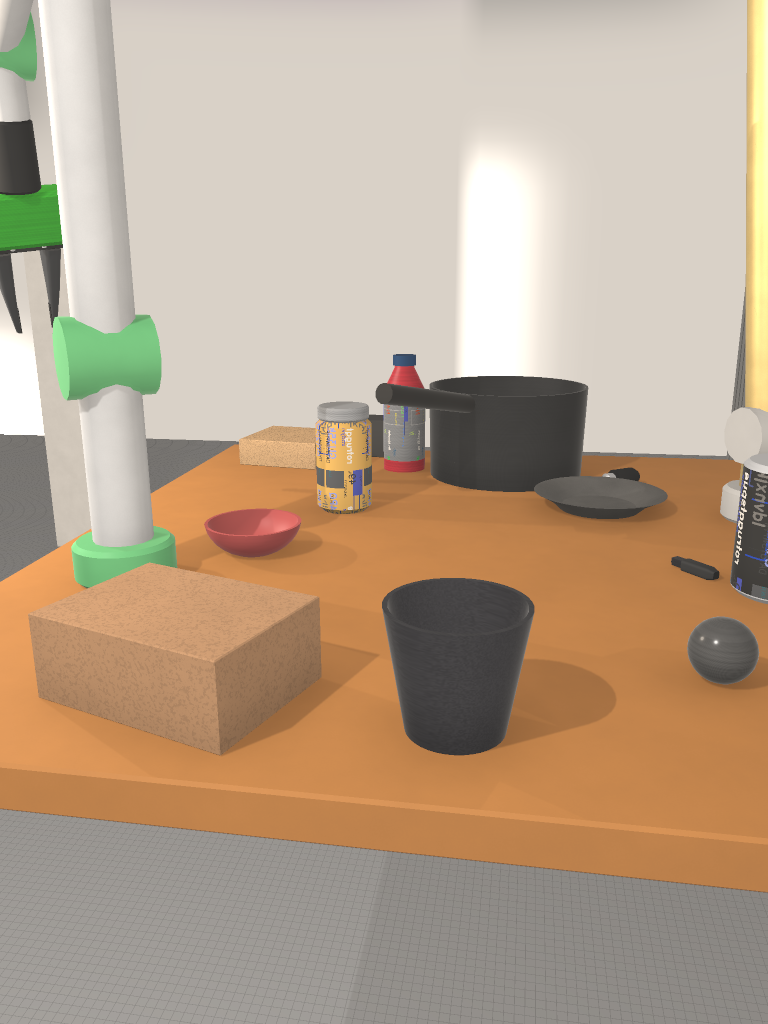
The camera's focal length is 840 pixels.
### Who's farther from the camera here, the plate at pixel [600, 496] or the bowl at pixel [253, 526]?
The plate

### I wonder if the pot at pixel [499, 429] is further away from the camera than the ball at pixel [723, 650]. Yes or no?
Yes

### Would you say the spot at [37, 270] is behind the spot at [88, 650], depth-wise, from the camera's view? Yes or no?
Yes

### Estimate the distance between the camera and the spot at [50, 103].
618 millimetres

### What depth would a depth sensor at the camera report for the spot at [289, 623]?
509 millimetres

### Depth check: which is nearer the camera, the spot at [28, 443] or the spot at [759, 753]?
The spot at [759, 753]

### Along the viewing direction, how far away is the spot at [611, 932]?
1458 millimetres

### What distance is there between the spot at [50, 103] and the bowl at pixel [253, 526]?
398 millimetres

